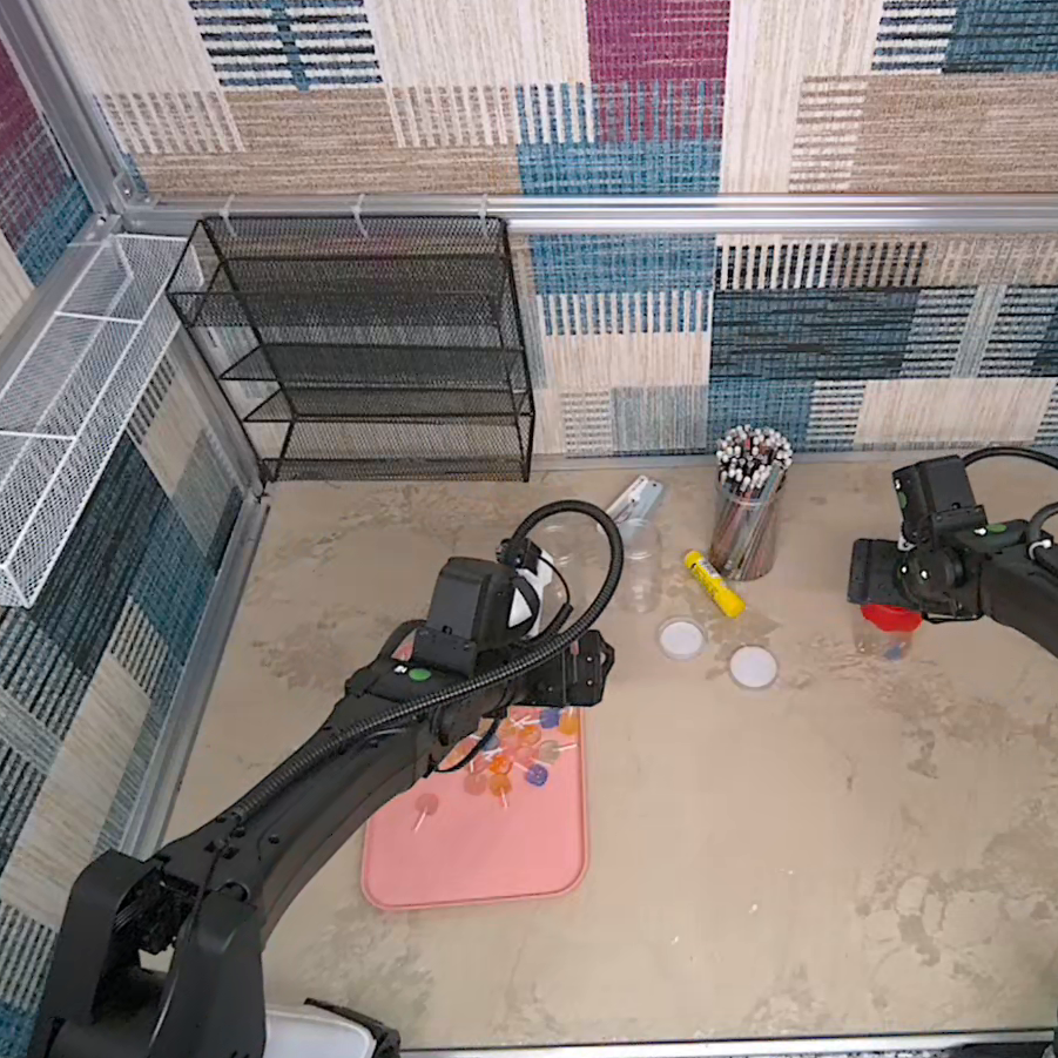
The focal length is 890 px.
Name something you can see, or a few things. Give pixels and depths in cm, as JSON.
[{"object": "translucent white jar lid", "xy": [682, 640], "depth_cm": 104.6}, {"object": "black wire shelf rack", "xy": [348, 348], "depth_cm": 112.6}]
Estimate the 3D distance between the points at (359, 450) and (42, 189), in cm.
47.3
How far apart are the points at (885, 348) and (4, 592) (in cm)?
96.8
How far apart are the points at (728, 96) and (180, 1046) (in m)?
0.881
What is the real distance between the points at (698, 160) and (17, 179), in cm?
64.8
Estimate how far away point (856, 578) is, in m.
0.911
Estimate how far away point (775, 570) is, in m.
1.110
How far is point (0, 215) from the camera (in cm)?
80.1
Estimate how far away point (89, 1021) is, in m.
0.427
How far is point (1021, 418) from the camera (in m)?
1.234
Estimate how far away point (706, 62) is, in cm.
86.0
